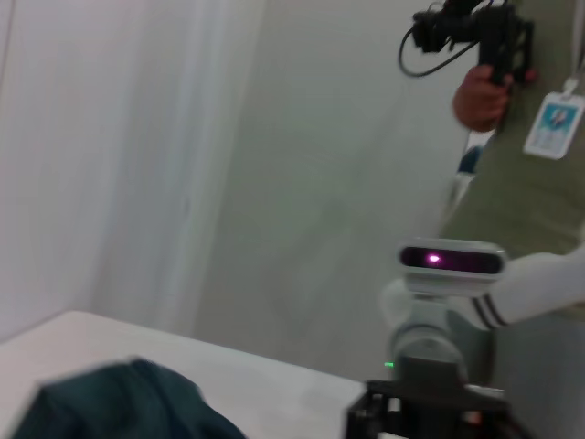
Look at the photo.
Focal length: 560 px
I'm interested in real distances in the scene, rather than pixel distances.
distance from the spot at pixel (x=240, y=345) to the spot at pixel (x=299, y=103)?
681 millimetres
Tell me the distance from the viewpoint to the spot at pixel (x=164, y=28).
910 millimetres
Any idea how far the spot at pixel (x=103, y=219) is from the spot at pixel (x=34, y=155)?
239 millimetres
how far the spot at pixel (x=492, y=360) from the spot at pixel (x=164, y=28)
740 millimetres
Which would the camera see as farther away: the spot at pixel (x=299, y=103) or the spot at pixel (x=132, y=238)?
the spot at pixel (x=299, y=103)
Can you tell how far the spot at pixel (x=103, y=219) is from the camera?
888 millimetres
